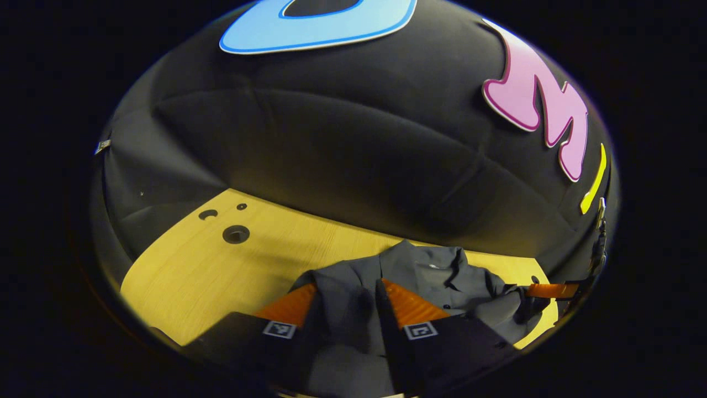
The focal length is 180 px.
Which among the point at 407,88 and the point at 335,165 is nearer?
the point at 407,88

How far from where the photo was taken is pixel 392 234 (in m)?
0.341

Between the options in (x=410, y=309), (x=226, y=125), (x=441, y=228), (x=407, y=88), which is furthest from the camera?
(x=441, y=228)

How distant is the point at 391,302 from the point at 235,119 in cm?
32.9

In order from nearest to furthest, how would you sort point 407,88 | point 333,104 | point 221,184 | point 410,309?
point 410,309
point 407,88
point 333,104
point 221,184

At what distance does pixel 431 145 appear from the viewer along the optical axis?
0.195 meters

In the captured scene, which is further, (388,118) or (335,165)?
(335,165)

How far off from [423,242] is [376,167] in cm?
22.1

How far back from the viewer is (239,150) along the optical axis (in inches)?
9.92

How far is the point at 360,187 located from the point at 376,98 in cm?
14.8

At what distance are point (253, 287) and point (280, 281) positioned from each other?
0.137ft

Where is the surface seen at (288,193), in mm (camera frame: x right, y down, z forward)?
(-119, -19, 311)

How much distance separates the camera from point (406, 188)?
0.826 ft

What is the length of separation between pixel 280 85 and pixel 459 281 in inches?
17.63

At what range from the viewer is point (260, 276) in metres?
0.207

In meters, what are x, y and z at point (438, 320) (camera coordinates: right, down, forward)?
(0.044, 0.068, 0.064)

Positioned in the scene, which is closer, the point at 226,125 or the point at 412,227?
the point at 226,125

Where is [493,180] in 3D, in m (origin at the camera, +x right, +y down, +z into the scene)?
(0.212, -0.038, 0.204)

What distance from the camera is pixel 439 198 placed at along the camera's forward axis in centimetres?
25.2

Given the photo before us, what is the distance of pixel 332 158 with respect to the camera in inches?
9.38

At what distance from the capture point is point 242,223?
0.286 meters

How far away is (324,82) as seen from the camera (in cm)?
16.0

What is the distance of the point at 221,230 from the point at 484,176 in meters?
0.445
